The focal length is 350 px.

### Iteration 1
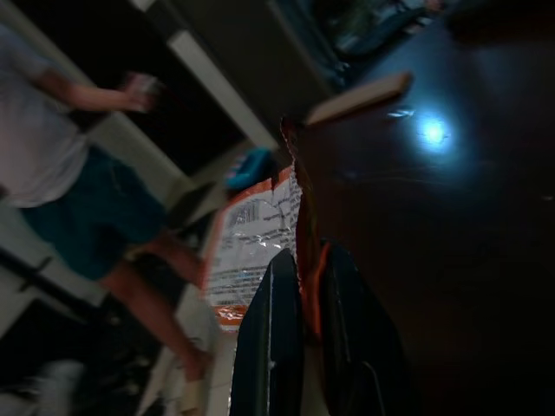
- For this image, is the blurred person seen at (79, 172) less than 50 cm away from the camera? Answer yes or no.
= no
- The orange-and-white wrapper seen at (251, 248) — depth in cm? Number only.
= 14.4
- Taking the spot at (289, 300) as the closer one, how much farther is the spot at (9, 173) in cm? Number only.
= 86.1

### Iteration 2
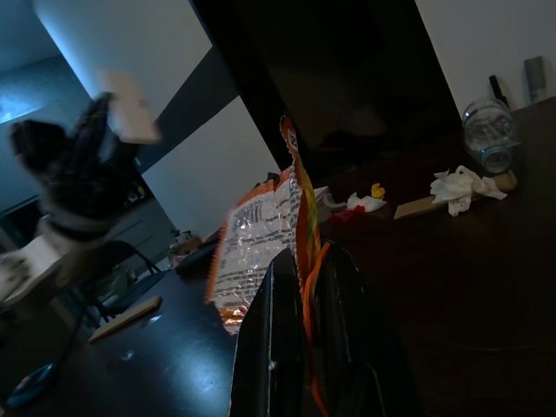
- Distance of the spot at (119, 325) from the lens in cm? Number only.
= 68.5
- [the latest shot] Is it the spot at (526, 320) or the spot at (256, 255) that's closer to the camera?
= spot at (256, 255)
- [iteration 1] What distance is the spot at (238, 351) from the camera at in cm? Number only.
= 7.5
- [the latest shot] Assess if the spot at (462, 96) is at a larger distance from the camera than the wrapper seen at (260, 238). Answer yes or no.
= yes
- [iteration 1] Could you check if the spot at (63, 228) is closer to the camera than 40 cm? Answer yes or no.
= no
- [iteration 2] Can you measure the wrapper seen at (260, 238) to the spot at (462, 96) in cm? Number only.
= 86.8
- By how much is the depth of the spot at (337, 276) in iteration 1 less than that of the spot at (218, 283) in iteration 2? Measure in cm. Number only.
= 6.8
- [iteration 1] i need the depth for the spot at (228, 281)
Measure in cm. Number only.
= 14.5
